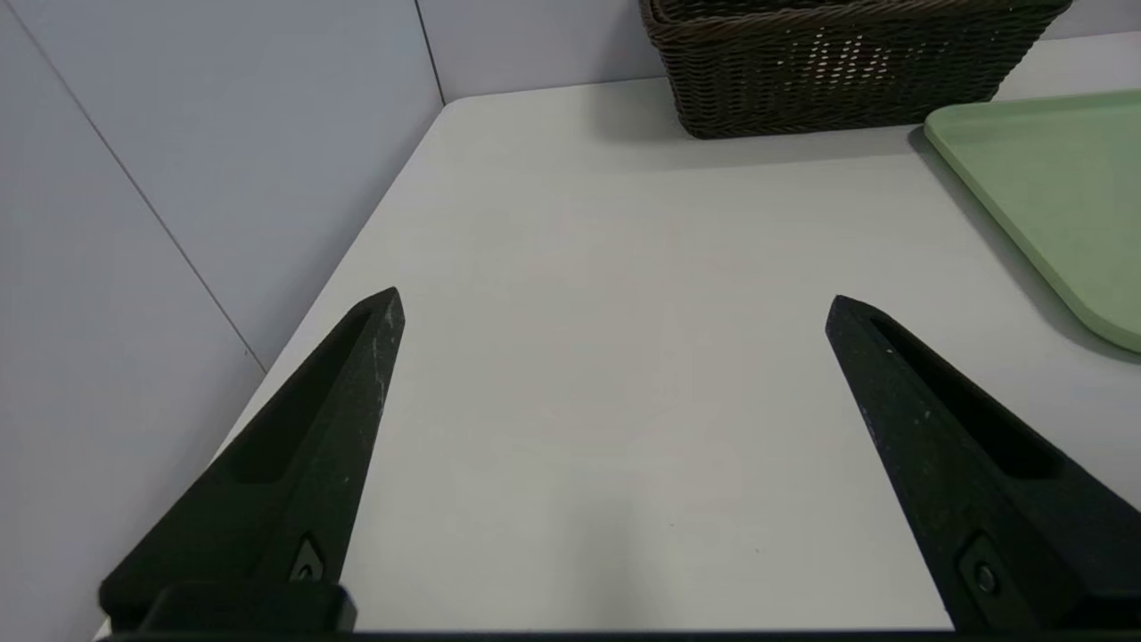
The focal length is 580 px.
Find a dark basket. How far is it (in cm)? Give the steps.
Pixel: (837, 71)
Edges: (665, 69), (1011, 69)
Size in the image = 1011 - 665 = 346 px
Real size: about 24.8 cm
Depth = focal length * real size / size in the image = 580 * 24.8 / 346 = 41.6 cm
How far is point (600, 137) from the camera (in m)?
0.51
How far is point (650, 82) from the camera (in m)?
0.59
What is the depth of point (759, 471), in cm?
24.2
